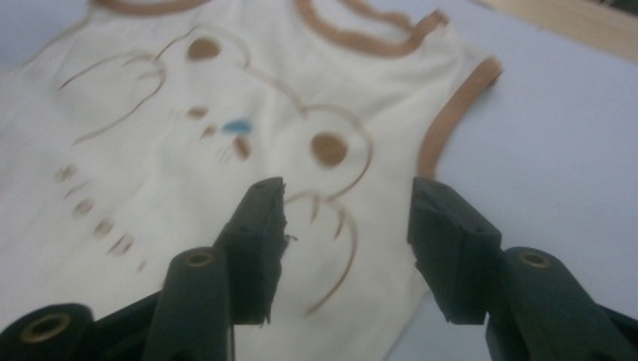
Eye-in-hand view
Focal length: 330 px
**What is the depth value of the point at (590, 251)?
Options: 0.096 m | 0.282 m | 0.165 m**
0.165 m

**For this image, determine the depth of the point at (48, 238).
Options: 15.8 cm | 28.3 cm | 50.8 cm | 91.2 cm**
15.8 cm

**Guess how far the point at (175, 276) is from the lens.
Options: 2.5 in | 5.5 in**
2.5 in

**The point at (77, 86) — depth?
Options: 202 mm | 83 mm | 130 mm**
202 mm

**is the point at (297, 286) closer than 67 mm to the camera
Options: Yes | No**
No

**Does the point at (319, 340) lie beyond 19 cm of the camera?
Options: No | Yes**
No

